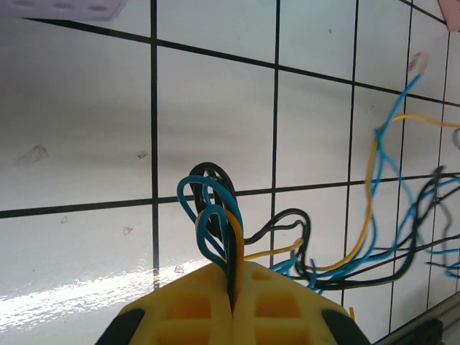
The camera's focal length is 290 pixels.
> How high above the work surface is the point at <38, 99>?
0.0 cm
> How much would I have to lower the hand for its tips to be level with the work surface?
10.4 cm
